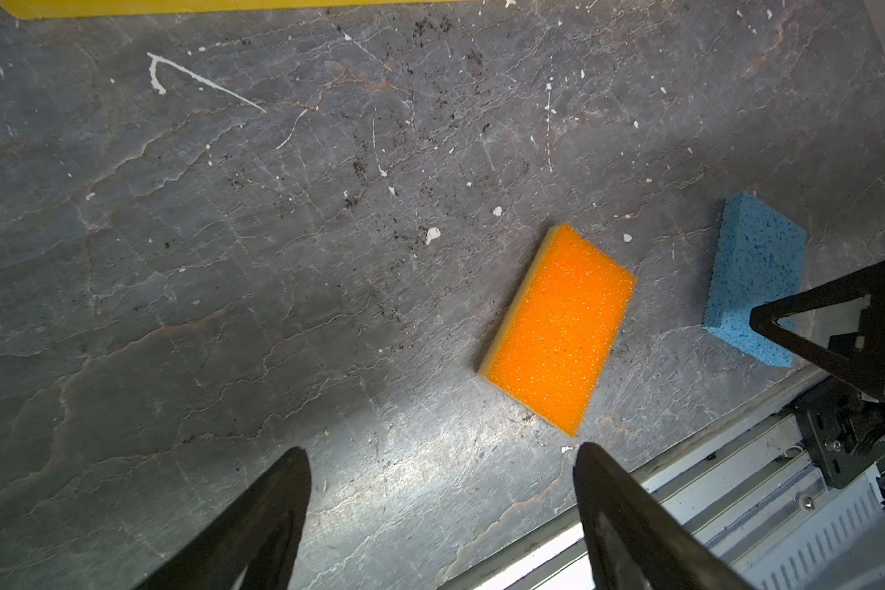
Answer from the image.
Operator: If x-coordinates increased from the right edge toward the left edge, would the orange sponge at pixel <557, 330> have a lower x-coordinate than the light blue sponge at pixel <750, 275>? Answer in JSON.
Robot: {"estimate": "no"}
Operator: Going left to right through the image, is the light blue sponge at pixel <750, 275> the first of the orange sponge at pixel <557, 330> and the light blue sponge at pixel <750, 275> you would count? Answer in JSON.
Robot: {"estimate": "no"}
